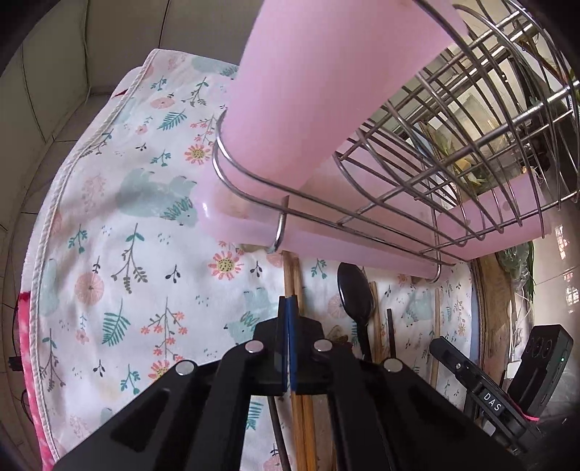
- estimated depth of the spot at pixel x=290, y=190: 10.8 centimetres.
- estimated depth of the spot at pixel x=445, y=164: 7.1 centimetres.
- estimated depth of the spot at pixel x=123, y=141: 12.8 centimetres.
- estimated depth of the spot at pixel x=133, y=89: 13.5 centimetres.
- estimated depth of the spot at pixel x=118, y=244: 11.4 centimetres.
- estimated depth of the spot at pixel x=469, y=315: 24.4 centimetres.
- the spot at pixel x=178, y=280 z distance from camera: 12.6 centimetres.
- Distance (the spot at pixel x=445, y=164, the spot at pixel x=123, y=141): 21.1 centimetres.
